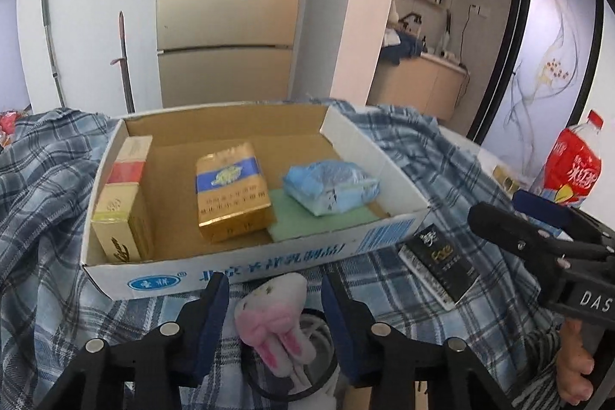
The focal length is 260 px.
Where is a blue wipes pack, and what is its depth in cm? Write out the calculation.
Pixel: (329, 188)
Endpoints: (328, 159), (334, 214)
Size in pixels = √((334 − 328)² + (214 − 159)²) = 55 px
Actual size ≈ 4.2 cm
Depth = focal length × actual size / size in pixels = 260 × 4.2 / 55 = 19.9 cm
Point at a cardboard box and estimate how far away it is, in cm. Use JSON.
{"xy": [233, 269], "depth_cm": 14.3}
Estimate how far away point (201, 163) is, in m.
0.22
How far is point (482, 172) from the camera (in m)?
0.24
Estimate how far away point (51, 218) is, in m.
0.15
